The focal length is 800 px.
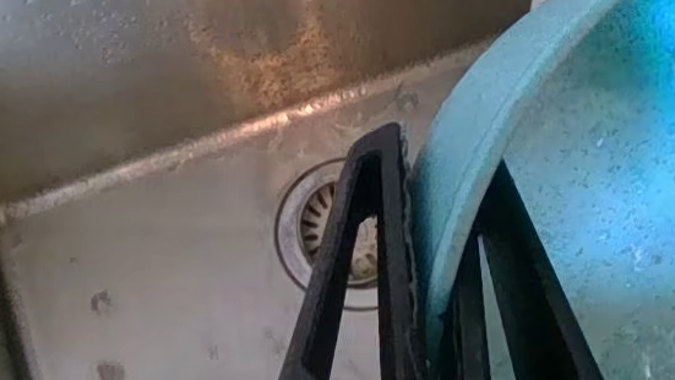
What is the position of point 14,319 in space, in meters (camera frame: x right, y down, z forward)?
(-0.216, 0.087, 0.541)

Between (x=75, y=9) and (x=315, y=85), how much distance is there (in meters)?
0.20

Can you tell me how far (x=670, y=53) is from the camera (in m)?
0.14

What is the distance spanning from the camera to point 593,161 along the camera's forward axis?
14.5 centimetres

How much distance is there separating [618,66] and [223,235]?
46.5 cm

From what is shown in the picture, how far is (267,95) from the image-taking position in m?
0.59

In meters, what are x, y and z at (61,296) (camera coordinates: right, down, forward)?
(-0.189, 0.074, 0.557)

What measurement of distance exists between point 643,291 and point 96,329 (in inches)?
18.08

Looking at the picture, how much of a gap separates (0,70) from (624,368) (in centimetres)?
40.6

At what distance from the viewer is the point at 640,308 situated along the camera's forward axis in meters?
0.15

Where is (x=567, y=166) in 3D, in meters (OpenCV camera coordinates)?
(0.042, -0.004, 0.144)

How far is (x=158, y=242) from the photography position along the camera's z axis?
1.892ft

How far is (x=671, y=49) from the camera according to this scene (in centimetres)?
13.7

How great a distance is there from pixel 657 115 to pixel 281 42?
419 mm

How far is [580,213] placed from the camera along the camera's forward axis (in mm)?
147

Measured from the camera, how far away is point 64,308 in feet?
1.81

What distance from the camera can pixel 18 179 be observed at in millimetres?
552
